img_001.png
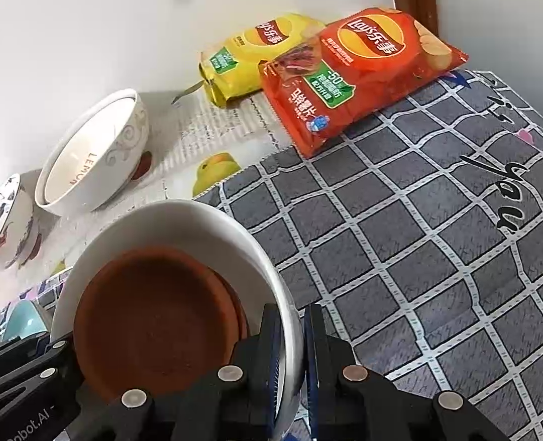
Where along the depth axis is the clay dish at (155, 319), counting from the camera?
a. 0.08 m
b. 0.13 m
b
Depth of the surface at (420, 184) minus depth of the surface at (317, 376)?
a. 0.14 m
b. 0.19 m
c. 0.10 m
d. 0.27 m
a
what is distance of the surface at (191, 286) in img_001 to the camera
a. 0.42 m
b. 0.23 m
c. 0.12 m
c
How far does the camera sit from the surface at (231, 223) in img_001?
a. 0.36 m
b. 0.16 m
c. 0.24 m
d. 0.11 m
d
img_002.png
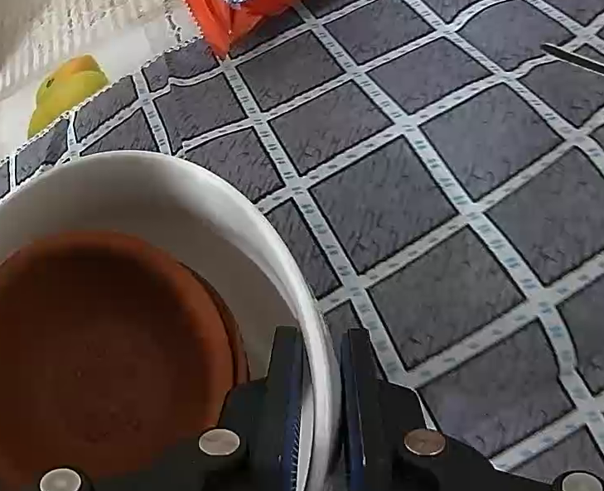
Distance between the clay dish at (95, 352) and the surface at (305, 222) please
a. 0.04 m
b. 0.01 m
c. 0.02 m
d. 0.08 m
d
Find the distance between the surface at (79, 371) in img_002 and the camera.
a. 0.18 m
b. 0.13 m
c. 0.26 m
b
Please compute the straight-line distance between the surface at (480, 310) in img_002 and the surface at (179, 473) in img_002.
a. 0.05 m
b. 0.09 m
b
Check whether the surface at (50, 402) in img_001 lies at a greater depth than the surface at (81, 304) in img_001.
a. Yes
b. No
b
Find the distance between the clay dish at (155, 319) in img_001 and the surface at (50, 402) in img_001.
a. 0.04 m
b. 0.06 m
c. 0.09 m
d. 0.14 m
b
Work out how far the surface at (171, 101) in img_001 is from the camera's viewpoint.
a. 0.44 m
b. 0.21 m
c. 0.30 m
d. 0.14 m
a
